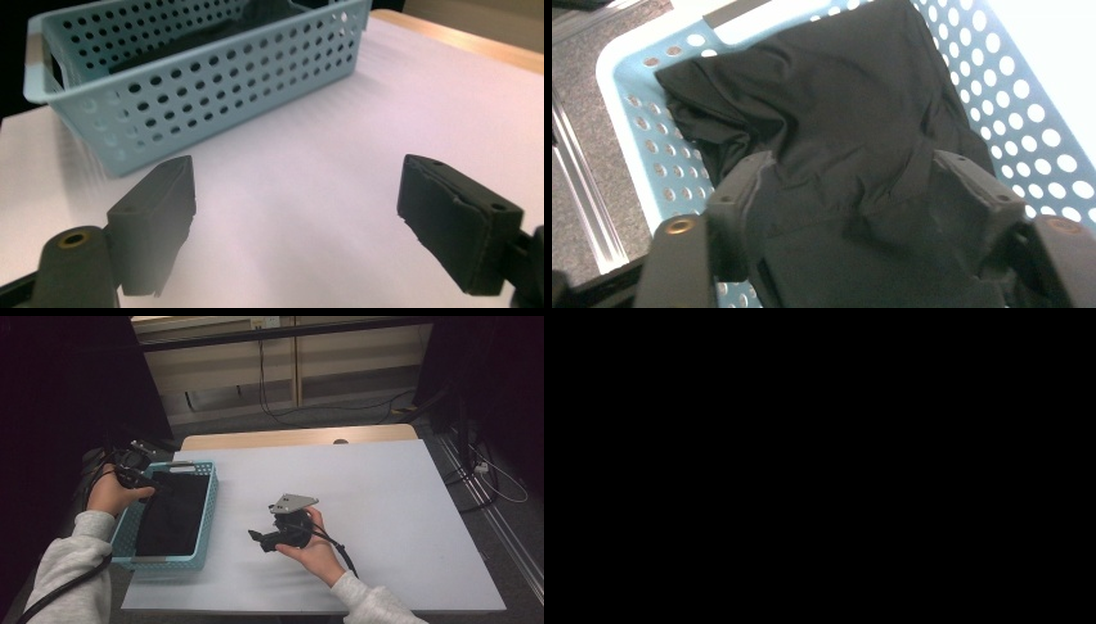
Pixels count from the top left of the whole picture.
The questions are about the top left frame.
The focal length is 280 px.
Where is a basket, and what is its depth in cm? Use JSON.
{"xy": [192, 83], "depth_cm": 21.1}
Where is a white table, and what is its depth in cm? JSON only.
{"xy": [308, 192], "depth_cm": 20.5}
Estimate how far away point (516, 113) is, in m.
0.245
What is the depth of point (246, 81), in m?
0.238
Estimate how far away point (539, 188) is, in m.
0.190
